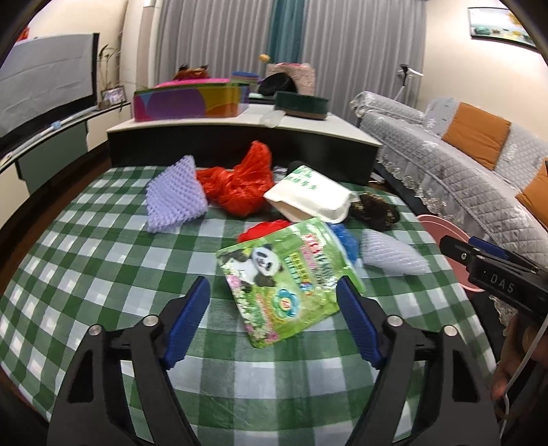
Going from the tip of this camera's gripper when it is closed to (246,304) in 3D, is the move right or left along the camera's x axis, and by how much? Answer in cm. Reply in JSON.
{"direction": "left", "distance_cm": 2.2}

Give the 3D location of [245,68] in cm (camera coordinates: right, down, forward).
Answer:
(-28.3, -154.2, 167.6)

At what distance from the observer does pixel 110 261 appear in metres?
0.195

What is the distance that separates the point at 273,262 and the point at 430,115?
2124mm

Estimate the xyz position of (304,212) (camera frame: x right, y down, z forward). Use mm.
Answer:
(35, -13, 245)

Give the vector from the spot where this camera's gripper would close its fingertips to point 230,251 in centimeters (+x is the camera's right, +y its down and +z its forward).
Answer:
(-4.0, -0.9, 5.9)

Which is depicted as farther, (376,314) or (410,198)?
(410,198)

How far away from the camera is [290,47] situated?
1.511 m

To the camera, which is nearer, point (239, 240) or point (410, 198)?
point (239, 240)

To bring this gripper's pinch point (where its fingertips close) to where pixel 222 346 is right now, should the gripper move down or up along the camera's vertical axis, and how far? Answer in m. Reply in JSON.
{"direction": "down", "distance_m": 0.067}

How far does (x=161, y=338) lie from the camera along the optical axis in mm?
62

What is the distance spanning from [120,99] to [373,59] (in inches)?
97.61

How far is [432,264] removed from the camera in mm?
247

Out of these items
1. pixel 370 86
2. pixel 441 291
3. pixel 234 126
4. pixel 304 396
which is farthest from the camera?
pixel 370 86

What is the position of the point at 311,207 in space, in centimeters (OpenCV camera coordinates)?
(4.4, -1.9, 24.4)

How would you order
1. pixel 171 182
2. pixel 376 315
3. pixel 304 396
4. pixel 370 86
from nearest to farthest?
pixel 376 315, pixel 304 396, pixel 171 182, pixel 370 86

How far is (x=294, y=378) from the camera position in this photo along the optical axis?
0.438 feet

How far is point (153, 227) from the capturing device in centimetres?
24.0

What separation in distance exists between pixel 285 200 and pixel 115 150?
1.342 ft

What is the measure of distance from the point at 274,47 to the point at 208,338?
88.26 inches

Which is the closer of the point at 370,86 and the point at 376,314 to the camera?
the point at 376,314

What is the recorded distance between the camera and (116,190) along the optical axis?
316 millimetres

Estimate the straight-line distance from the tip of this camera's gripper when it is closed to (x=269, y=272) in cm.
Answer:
5.7

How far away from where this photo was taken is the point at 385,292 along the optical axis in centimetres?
21.0

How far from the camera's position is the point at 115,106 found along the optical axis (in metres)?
1.115

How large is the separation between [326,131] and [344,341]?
13.71 inches

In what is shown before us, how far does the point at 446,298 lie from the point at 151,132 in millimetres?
571
